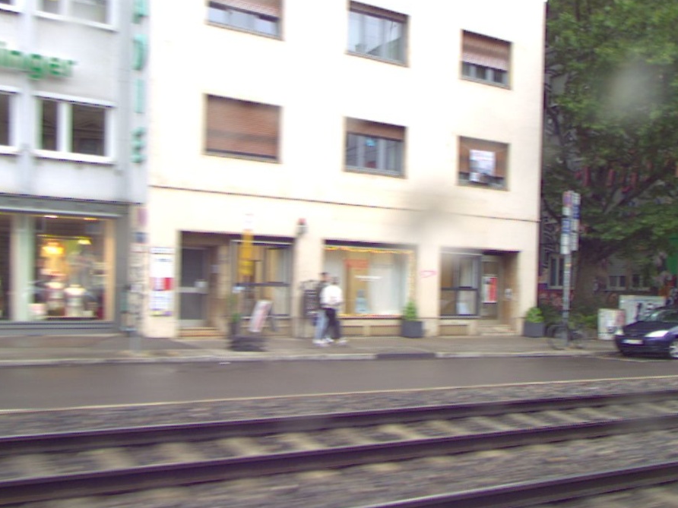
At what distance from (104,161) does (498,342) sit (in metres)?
11.8

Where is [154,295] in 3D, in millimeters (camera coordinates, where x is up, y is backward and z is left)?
(-980, -18479, 4646)

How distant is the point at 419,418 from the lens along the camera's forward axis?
28.5 feet

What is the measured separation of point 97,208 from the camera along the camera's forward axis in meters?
18.9

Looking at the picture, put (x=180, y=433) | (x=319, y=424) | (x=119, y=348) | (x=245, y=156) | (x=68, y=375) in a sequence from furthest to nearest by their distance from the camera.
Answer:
(x=245, y=156) → (x=119, y=348) → (x=68, y=375) → (x=319, y=424) → (x=180, y=433)

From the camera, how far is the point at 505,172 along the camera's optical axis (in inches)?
1008

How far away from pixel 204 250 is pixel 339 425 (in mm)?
12882

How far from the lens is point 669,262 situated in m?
37.8

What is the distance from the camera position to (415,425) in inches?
332

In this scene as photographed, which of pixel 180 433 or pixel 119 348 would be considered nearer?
pixel 180 433

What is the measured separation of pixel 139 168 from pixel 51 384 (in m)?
9.03

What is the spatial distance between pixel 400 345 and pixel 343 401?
9928mm

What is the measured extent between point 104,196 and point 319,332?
6.59m

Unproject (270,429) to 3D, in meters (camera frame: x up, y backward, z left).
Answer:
(-1.77, -7.73, 0.73)

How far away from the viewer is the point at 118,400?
9.49 m

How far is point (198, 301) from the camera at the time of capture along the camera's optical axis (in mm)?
20569

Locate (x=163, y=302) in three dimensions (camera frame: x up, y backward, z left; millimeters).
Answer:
(-1172, -18603, 4442)

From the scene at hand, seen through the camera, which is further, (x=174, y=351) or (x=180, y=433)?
(x=174, y=351)

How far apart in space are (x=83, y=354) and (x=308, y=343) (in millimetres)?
5944

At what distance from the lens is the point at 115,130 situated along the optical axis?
19.5 m

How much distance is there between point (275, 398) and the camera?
945 centimetres

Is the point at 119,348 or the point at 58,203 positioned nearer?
the point at 119,348

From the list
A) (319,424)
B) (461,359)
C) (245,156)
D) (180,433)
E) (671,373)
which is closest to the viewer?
(180,433)
